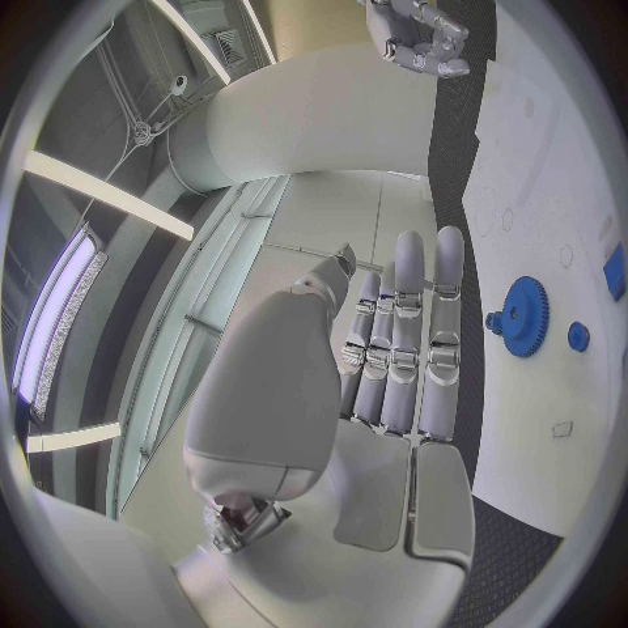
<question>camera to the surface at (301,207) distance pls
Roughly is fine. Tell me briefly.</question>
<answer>The depth of the surface at (301,207) is 147 centimeters.</answer>
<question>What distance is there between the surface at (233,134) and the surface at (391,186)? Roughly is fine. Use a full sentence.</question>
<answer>The actual distance between the surface at (233,134) and the surface at (391,186) is close to 130 centimeters.</answer>
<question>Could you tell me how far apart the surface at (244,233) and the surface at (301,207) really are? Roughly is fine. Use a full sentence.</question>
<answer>The real-world distance between the surface at (244,233) and the surface at (301,207) is approximately 106 centimeters.</answer>
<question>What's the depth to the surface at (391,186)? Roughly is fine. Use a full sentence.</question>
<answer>Measured from the camera, the surface at (391,186) is 131 centimeters away.</answer>
